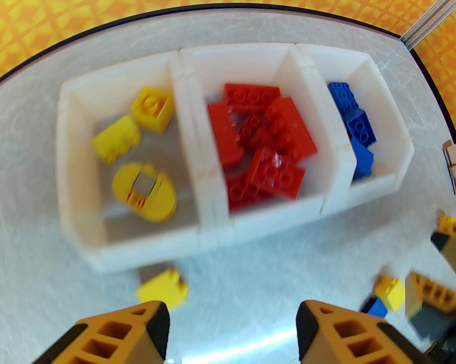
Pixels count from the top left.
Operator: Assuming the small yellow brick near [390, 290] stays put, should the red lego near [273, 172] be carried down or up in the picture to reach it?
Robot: Down
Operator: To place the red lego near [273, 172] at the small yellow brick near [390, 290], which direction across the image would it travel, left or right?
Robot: Right
